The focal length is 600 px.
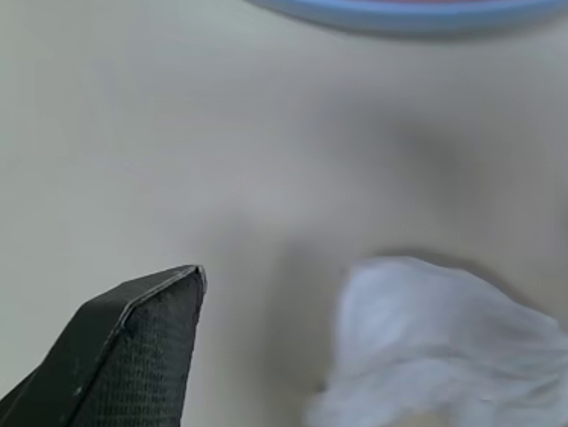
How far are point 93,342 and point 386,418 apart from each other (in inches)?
2.81

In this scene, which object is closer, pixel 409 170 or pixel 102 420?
pixel 102 420

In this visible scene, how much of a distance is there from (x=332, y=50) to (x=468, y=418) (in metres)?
0.095

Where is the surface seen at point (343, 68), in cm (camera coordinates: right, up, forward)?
(1.5, 3.7, 15.3)

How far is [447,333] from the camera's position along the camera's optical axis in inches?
4.86

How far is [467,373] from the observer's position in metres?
0.120

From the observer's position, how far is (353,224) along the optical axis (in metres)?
0.140

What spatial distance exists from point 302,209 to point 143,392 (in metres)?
0.075

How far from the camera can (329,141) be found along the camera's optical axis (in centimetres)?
14.8

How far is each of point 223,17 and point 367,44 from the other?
0.039 m

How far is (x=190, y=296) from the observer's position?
0.096m

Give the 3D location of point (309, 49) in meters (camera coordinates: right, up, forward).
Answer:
(0.007, 0.042, 0.155)

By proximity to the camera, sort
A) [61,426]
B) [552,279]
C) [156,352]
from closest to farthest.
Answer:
[61,426]
[156,352]
[552,279]

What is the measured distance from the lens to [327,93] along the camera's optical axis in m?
0.152

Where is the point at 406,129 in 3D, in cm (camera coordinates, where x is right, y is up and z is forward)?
(3.0, 2.1, 14.7)

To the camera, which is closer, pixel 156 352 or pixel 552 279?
pixel 156 352

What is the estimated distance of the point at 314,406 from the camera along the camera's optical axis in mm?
122

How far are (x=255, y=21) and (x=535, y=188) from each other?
83mm

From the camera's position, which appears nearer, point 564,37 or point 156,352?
point 156,352

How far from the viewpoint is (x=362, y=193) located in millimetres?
143

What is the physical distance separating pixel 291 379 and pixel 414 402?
0.026 metres

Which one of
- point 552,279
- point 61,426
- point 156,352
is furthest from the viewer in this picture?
point 552,279

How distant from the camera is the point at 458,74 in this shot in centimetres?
14.8
